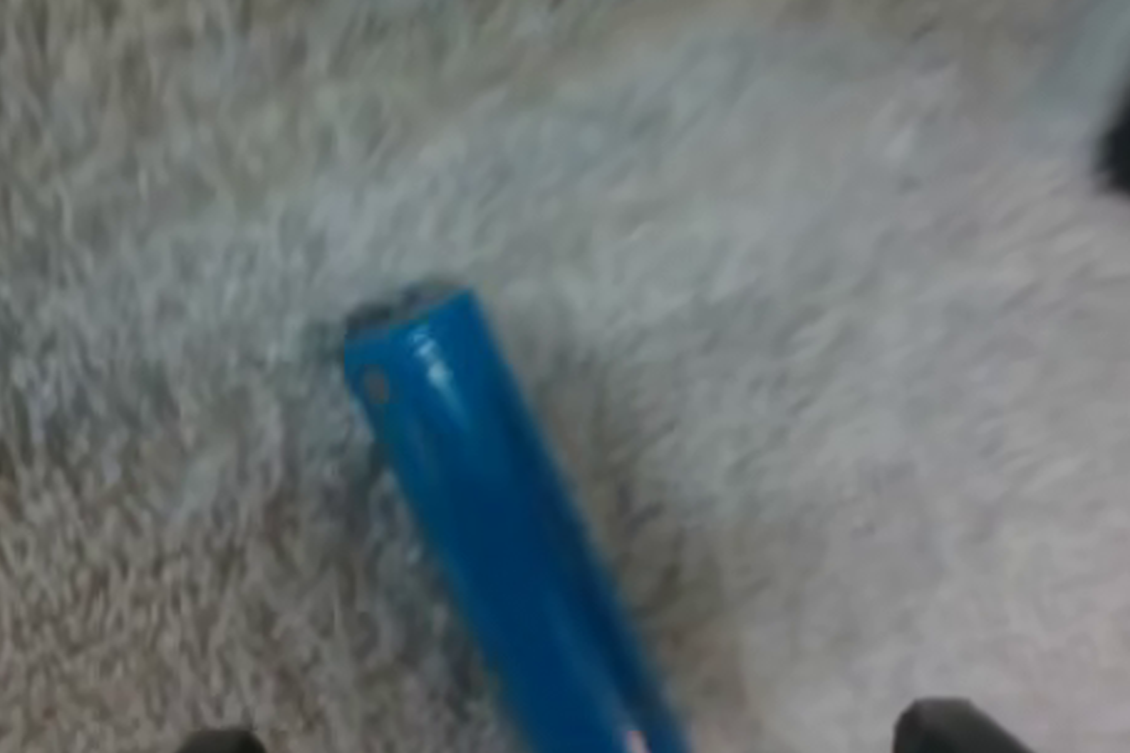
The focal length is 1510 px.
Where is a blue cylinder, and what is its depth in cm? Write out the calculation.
Location: (429, 377)
Opposite edges: (449, 588), (582, 524)
Apparent size = √((582 − 449)² + (588 − 524)²) = 148 px
Actual size ≈ 1.6 cm
Distance from the camera = focal length × actual size ÷ apparent size = 1510 × 1.6 ÷ 148 = 16.3 cm
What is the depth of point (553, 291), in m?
0.175
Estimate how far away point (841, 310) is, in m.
0.182
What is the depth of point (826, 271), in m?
0.181
